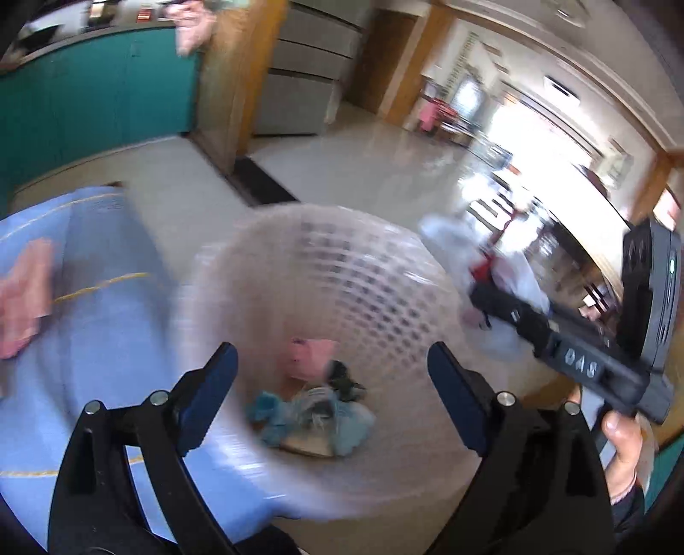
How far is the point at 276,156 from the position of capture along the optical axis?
4.903ft

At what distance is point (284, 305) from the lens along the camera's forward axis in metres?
0.301

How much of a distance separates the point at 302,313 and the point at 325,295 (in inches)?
1.46

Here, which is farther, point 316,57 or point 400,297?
point 316,57

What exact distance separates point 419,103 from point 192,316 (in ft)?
14.442

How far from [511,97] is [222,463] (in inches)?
253.66

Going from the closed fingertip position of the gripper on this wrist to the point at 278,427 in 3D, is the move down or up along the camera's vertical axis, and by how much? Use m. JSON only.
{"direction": "down", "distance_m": 0.136}

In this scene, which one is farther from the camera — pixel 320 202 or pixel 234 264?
pixel 320 202

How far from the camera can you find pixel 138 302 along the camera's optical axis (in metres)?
0.183

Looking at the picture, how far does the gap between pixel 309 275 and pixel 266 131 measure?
167.4 cm

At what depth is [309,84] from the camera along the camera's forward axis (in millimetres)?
1466

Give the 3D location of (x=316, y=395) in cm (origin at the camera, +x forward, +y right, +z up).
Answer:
(28.6, -1.7, -14.0)

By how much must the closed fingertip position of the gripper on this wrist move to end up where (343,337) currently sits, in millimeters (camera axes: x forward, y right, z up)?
(213, 16, -47)

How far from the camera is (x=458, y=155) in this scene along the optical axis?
3.778 metres

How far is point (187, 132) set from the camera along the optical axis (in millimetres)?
1307

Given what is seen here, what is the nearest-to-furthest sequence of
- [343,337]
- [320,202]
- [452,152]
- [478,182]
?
[343,337]
[320,202]
[478,182]
[452,152]

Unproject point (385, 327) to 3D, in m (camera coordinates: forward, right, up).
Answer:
(0.323, 0.069, -0.064)

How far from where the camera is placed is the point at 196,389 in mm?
74

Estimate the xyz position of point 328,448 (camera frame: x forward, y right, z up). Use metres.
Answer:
(0.273, -0.003, -0.211)

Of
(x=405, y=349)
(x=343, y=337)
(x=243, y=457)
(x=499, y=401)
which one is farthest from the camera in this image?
(x=343, y=337)

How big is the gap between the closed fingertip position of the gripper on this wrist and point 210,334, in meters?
0.087

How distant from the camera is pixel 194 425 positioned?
0.220ft

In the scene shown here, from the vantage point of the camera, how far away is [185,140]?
130.2 centimetres

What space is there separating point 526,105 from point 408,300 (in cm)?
610.2

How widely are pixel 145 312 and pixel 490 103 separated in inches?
252.22

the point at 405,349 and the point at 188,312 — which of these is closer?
the point at 188,312

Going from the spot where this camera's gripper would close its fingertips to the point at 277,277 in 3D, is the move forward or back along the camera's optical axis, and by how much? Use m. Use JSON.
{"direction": "forward", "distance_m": 0.140}
